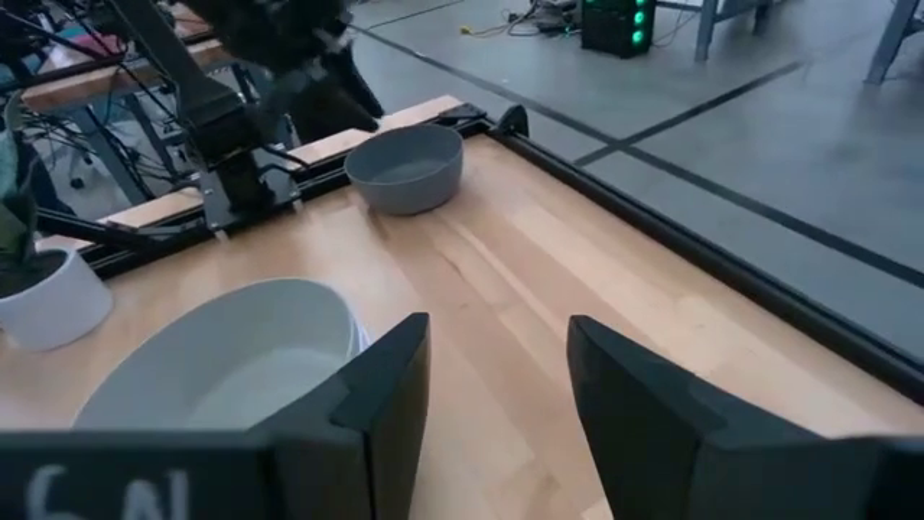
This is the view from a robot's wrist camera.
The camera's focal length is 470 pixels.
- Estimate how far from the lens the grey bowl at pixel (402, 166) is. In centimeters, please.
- Approximately 68.4 centimeters.
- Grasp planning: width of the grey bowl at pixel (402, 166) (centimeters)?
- Approximately 15.9 centimeters.
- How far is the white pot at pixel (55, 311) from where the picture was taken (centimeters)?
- Approximately 48.8 centimeters.
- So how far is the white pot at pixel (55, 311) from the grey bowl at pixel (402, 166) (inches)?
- Approximately 17.2 inches.
